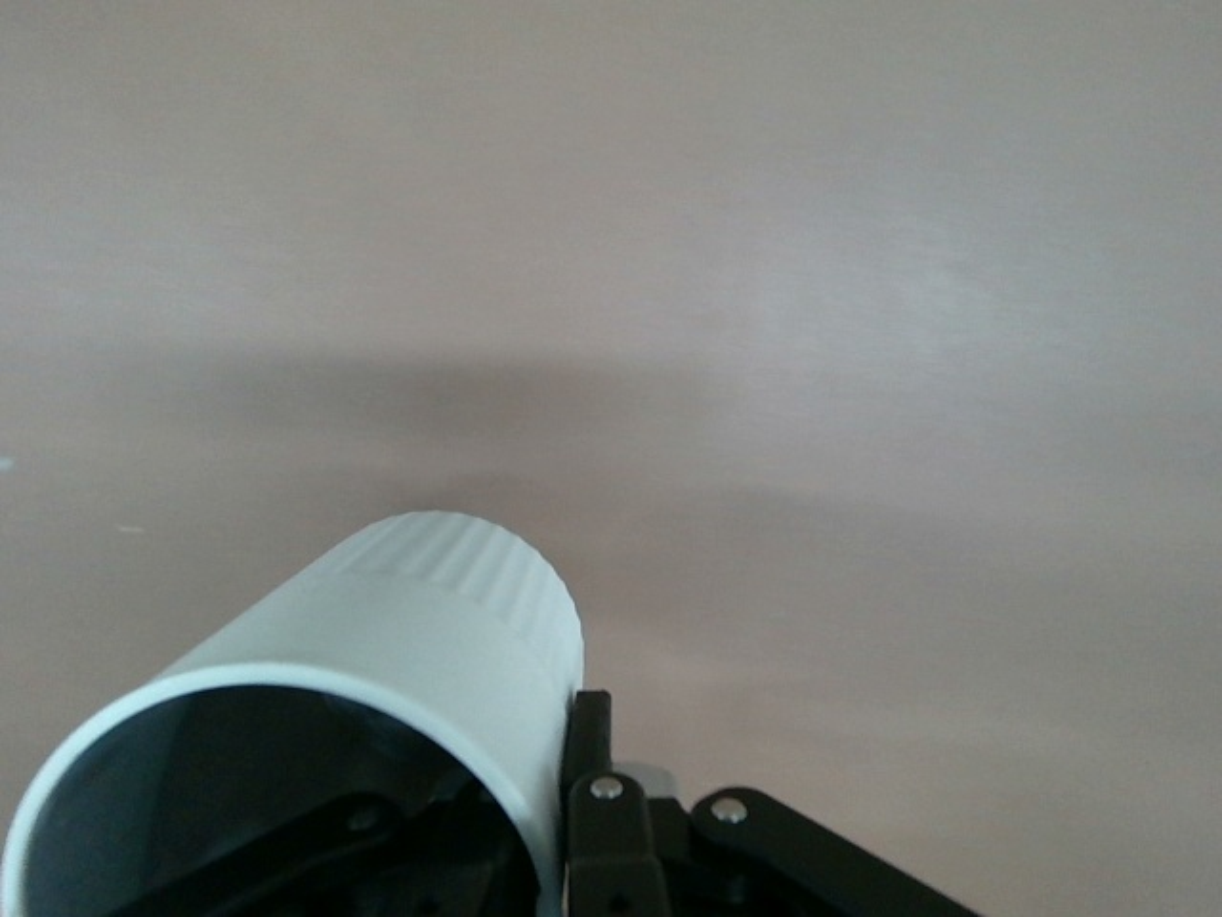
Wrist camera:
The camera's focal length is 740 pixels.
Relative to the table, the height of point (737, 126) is 0 inches.
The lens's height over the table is 12 inches.
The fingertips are 6 inches off the table.
